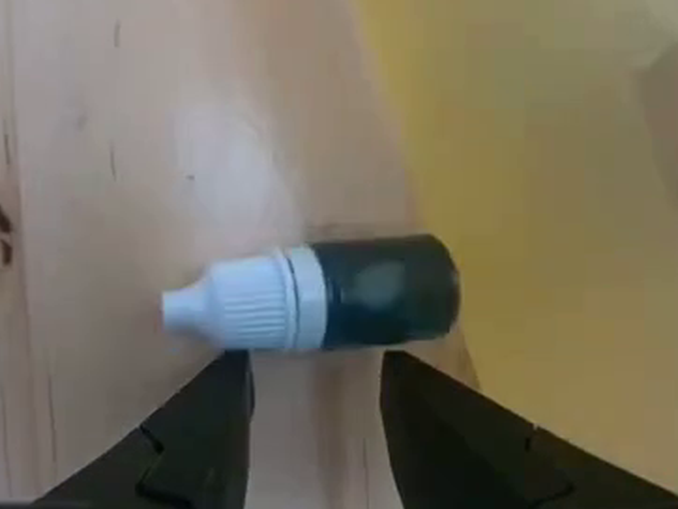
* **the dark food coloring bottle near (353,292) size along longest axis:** 4.9 cm
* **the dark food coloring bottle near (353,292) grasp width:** 1.7 cm
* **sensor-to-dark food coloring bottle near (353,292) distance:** 9.8 cm
